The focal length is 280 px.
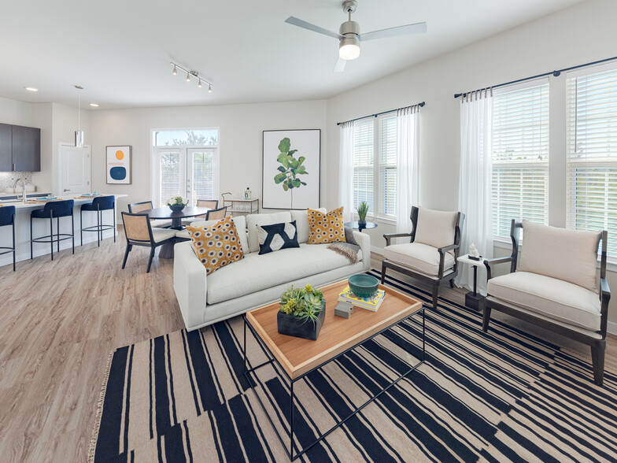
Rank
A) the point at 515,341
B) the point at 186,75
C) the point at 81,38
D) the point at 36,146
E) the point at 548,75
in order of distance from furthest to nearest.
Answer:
1. the point at 36,146
2. the point at 186,75
3. the point at 81,38
4. the point at 548,75
5. the point at 515,341

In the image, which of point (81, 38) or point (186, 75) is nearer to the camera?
point (81, 38)

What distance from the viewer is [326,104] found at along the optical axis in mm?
6062

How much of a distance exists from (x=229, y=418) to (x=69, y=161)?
792 centimetres

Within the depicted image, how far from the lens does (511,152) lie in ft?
10.3

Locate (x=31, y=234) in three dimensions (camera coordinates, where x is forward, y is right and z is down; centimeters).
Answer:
(445, -435, 4)

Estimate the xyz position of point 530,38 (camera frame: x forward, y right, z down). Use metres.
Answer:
(2.93, 2.30, -1.99)

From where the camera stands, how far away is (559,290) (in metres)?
2.14

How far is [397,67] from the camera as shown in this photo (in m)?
4.22

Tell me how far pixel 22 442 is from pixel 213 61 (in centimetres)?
447

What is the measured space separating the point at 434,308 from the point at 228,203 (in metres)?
5.20

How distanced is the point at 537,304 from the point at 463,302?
0.97 metres

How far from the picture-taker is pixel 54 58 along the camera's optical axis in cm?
409

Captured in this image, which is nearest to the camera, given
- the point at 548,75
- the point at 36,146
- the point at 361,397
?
the point at 361,397

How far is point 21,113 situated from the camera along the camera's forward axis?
631 cm

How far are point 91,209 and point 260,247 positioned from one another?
4.01 meters

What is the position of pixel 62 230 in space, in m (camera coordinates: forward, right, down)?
(5.02, -4.37, -0.02)

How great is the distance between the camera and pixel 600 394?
177 cm

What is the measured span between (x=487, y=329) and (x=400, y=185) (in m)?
2.45

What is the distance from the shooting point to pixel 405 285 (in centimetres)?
354

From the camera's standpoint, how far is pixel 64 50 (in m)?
3.84

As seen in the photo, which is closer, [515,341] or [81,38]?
[515,341]

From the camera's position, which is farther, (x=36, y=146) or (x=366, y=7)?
(x=36, y=146)
